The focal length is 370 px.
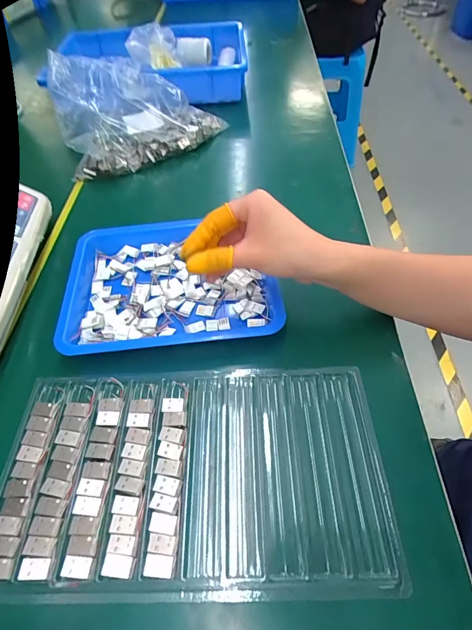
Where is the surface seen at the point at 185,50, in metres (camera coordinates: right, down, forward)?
(-0.101, -0.527, 0.736)

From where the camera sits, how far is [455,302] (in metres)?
0.33

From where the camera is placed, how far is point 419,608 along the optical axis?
23.5 centimetres

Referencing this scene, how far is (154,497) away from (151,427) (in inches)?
2.13

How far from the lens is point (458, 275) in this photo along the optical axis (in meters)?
0.32

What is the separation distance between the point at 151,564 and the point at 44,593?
0.236ft

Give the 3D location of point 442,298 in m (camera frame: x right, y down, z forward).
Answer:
(0.183, -0.014, 0.327)

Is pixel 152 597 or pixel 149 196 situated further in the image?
pixel 149 196

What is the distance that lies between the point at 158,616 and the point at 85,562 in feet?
0.20

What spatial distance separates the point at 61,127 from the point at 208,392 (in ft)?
1.55

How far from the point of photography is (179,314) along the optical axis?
375 mm

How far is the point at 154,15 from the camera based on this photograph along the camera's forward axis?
4.035 ft

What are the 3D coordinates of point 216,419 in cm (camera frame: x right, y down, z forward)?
(-1.7, 8.9, 31.2)

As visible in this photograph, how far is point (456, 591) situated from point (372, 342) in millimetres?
193

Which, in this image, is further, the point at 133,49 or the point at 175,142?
the point at 133,49

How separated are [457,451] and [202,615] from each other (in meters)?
0.35

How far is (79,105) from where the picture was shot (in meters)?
0.56

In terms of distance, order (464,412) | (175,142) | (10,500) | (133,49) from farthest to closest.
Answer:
(464,412) > (133,49) > (175,142) > (10,500)

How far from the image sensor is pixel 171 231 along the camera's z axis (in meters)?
0.44

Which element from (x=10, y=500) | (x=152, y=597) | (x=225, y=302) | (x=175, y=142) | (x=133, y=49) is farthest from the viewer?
(x=133, y=49)

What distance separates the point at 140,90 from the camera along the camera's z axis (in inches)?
23.24

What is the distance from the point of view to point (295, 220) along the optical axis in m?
0.30

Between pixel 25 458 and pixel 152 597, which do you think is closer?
pixel 152 597
